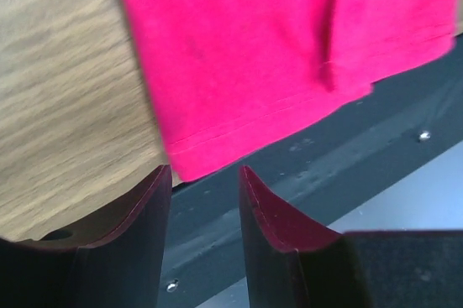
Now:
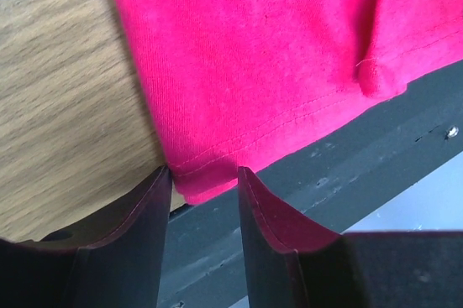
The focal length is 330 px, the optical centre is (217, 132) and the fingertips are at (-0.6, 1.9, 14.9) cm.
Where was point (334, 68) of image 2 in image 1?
[302, 70]
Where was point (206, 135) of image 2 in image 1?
[196, 120]
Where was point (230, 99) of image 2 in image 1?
[216, 92]
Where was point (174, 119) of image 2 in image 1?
[170, 106]
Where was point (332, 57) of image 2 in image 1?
[300, 61]
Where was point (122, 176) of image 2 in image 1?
[127, 154]
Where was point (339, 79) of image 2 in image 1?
[307, 79]
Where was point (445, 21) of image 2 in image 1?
[399, 34]
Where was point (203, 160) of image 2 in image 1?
[194, 141]
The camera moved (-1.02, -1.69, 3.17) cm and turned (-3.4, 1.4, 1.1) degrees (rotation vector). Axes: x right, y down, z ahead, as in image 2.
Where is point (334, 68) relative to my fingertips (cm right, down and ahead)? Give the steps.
In image 1: (302, 70)
Lens distortion: small
With the camera's turn undone = (302, 70) rotated by (3.4, -1.4, -1.1) degrees = (293, 48)
Disparity in x = 293 - 334 = -41 px
Pixels from centre = 293 - 217 = 76 px
Depth = (focal length × move right - pixels from centre × move ahead) / disparity = (330 × (-1.02) - 76 × 3.17) / (-41) = (-336.6 - 240.92) / (-41) = -577.52 / (-41) = 14.1 cm
Right of the camera = (x - centre x) × depth / focal length = (334 - 217) × 14.1 / 330 = 5.0 cm
Down from the camera = (y - centre y) × depth / focal length = (68 - 132) × 14.1 / 330 = -2.7 cm
Offset = (right, down, depth) - fingertips = (5.0, -2.7, 14.1) - (-0.6, 1.9, 14.9) = (5.6, -4.6, -0.8) cm
If I closed now, would that point be between the fingertips? no
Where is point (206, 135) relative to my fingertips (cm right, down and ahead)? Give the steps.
In image 1: (196, 120)
Lens distortion: small
With the camera's turn undone = (196, 120) rotated by (3.4, -1.4, -1.1) degrees = (187, 101)
Disparity in y = 101 - 135 = -34 px
Pixels from centre = 101 - 132 = -31 px
Depth = (focal length × move down - pixels from centre × move ahead) / disparity = (330 × (-1.69) - (-31) × 3.17) / (-34) = (-557.7 - (-98.27)) / (-34) = -459.43 / (-34) = 13.5 cm
Right of the camera = (x - centre x) × depth / focal length = (206 - 217) × 13.5 / 330 = -0.5 cm
Down from the camera = (y - centre y) × depth / focal length = (135 - 132) × 13.5 / 330 = 0.1 cm
Offset = (right, down, depth) - fingertips = (-0.5, 0.1, 13.5) - (-0.6, 1.9, 14.9) = (0.1, -1.8, -1.4) cm
If I closed now, would that point be between the fingertips? no
